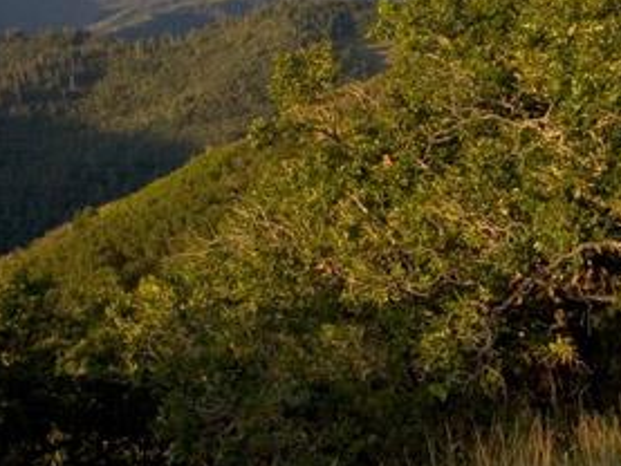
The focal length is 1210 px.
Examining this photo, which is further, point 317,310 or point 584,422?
point 317,310

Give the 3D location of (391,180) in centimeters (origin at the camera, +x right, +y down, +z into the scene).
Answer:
(94, -60, 1374)

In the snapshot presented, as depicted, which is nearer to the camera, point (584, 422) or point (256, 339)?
point (584, 422)

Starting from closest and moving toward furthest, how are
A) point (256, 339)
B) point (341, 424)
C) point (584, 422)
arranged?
point (584, 422) → point (341, 424) → point (256, 339)

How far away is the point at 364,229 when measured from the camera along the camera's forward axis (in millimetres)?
13732

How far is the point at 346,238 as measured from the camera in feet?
45.2

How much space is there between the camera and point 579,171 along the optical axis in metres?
10.6

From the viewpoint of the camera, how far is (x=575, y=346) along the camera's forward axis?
1284cm

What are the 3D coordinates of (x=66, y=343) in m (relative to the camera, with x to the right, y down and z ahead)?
(-4.78, 2.20, 24.93)

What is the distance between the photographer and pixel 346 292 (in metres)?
13.3

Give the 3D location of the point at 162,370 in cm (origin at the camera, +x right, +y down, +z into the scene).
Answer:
(-162, 154, 1391)

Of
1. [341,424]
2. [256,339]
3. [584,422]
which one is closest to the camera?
[584,422]

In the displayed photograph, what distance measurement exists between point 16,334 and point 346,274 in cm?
1233

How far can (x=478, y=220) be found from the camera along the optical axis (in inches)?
466

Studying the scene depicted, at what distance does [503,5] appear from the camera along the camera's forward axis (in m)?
14.4

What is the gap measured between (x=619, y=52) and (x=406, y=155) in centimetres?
362

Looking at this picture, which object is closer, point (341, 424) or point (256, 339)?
point (341, 424)

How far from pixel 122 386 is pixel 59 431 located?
1.78 meters

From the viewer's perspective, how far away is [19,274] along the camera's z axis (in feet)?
86.8

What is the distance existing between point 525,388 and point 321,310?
2.42 meters

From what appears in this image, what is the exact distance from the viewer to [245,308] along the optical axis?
14.1 m

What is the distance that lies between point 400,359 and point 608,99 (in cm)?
346

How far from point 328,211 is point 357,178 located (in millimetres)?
714
